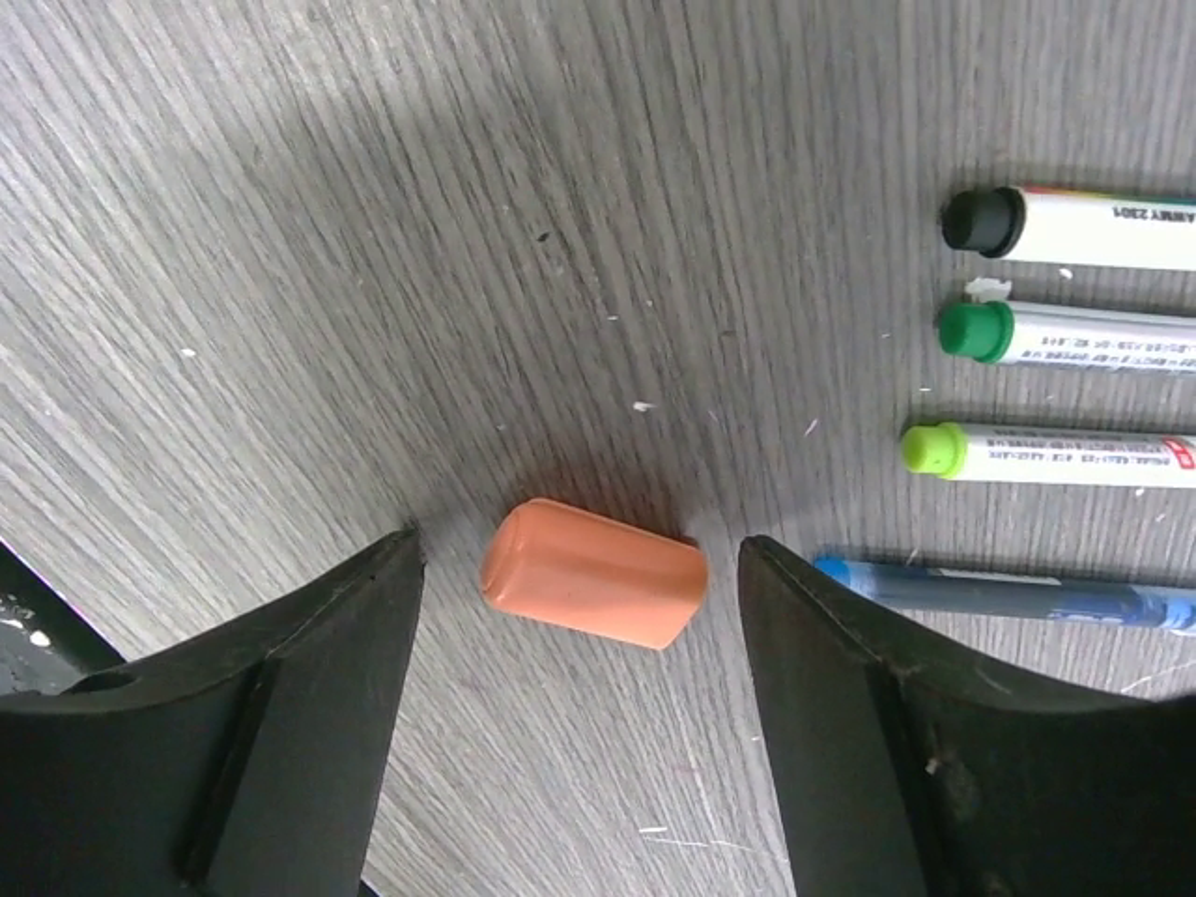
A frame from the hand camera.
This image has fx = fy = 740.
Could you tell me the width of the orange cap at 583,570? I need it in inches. Around 0.9 inches
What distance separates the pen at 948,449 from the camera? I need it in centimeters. Around 13.4 centimeters
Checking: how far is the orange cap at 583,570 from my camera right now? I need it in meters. Around 0.137 meters
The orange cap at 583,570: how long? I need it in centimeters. Around 4.2 centimeters
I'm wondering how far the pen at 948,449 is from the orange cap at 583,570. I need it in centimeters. Around 7.1 centimeters
